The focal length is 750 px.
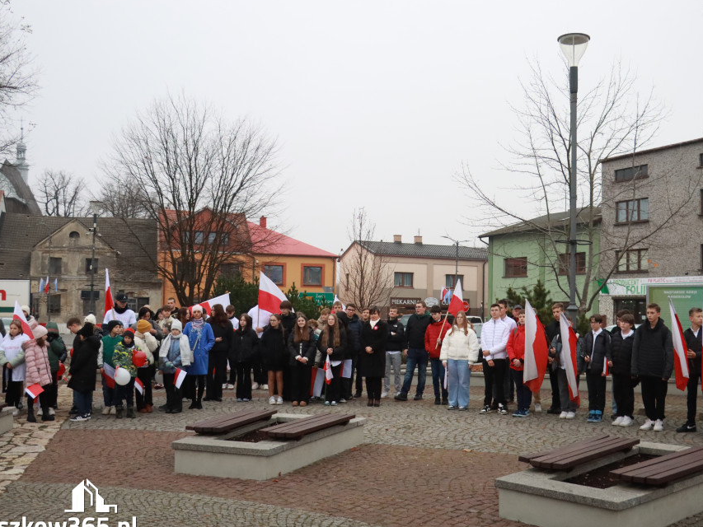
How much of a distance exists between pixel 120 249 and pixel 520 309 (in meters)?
52.5

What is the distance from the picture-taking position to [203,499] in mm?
7132

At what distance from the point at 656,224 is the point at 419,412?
109ft

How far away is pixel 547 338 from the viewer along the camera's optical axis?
13130 millimetres

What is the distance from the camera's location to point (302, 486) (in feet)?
25.1

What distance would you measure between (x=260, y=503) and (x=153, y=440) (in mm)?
3887

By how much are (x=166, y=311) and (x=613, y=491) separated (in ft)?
40.0

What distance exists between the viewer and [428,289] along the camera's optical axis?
75948mm

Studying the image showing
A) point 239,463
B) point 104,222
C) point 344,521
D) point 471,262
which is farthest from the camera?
point 471,262

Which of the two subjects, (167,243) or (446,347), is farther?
(167,243)

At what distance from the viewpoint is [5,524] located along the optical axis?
20.8 ft

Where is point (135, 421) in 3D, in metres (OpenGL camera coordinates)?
(-3.47, -2.54, -12.23)

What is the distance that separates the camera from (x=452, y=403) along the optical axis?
541 inches

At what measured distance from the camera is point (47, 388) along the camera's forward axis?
41.1 ft

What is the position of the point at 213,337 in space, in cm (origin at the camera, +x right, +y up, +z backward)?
(-263, -140, -1441)

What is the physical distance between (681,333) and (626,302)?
35747mm

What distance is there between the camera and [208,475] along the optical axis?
814 cm

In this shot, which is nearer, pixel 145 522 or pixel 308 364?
pixel 145 522

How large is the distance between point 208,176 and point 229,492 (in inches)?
1141

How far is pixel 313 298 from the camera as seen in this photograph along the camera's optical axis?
3050 centimetres

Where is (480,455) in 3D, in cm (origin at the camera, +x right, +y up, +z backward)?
(155, -232, -899)

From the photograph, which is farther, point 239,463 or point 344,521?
point 239,463

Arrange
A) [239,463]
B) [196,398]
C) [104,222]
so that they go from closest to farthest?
[239,463] < [196,398] < [104,222]
